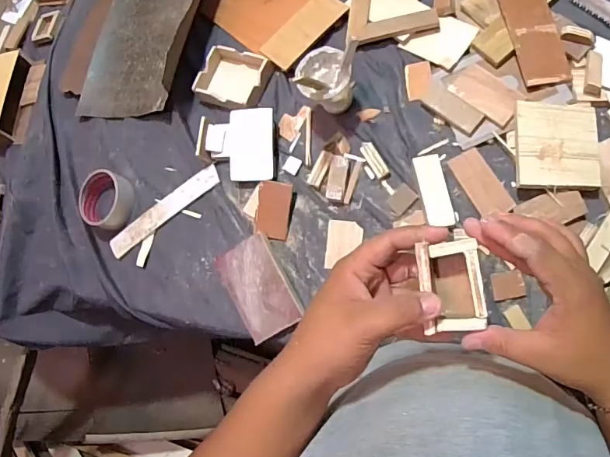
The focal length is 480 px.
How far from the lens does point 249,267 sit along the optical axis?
0.635 m

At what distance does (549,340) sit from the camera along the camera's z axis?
280 millimetres

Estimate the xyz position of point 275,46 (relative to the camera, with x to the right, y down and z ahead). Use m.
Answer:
(-0.058, -0.265, 0.679)

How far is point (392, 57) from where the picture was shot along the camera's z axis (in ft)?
2.165

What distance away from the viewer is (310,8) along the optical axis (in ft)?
2.238

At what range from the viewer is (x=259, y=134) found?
0.651 m

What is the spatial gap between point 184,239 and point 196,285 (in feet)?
0.230

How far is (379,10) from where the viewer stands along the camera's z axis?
0.662 m

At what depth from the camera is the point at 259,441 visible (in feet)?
1.081

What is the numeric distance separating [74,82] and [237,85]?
1.121 ft

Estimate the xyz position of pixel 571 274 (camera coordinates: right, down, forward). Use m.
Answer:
(0.167, 0.030, 0.269)

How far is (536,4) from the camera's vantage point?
58.3 cm

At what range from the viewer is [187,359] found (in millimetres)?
1197

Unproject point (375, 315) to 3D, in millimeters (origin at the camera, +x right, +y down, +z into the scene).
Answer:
(44, 55, 301)
